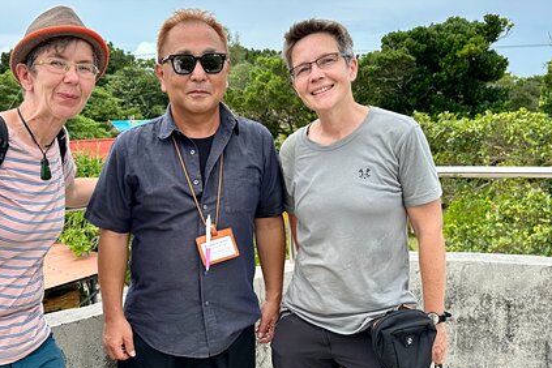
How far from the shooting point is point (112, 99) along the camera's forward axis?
123 feet

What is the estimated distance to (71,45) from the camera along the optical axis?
1612 millimetres

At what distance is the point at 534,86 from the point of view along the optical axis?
111ft

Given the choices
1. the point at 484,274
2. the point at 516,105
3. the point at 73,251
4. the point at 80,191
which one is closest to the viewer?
the point at 80,191

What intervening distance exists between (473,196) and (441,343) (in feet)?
16.3

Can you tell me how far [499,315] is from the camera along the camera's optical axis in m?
2.96

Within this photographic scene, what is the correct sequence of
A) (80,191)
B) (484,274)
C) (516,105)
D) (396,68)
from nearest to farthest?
(80,191)
(484,274)
(396,68)
(516,105)

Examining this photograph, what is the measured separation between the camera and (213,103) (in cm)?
192

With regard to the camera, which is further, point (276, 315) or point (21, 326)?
point (276, 315)

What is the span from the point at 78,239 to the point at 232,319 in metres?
6.28

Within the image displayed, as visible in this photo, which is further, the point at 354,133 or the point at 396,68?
the point at 396,68

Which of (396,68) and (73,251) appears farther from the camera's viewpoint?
(396,68)

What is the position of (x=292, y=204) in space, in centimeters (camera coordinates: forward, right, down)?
(209, 6, 7)

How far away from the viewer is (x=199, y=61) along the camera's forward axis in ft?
6.21

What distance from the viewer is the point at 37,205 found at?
1.55m

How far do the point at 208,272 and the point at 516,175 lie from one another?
1665 millimetres

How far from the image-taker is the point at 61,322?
6.84ft

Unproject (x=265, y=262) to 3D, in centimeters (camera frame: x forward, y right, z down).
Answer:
(218, -4, 29)

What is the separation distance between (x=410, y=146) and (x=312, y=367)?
0.83 m

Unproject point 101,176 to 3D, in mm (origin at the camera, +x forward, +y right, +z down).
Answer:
(1887, -573, -24)

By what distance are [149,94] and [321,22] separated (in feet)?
141

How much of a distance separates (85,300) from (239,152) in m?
1.10

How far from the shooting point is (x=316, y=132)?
2.10 meters
